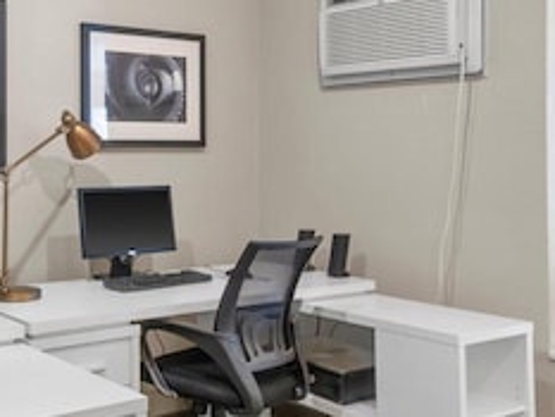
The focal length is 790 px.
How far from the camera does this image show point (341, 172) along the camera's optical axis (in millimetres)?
3862

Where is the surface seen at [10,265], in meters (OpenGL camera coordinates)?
(-1.11, -0.24, -3.18)

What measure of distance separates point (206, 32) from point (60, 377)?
7.60 feet

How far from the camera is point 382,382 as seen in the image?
3.08 meters

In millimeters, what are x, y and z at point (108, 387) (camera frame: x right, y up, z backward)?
(-431, -453, -1999)

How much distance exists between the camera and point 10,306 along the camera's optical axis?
272cm

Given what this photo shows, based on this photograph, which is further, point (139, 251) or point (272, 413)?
point (272, 413)

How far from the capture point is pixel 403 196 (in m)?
3.66

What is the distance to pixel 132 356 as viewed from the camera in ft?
8.99

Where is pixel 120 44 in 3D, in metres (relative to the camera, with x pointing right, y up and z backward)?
(-0.72, 0.76, -3.53)

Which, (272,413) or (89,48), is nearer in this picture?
(89,48)

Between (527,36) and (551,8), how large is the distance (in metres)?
0.13

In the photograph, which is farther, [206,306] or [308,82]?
[308,82]

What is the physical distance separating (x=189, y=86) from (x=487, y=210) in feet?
4.72

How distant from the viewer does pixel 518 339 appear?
3.14 m

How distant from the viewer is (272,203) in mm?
4163

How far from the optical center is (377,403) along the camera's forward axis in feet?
10.2

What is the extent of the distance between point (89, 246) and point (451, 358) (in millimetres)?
1401

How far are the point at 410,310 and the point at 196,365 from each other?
858 millimetres

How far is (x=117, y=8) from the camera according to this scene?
3.53m

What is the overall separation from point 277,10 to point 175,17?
0.58m
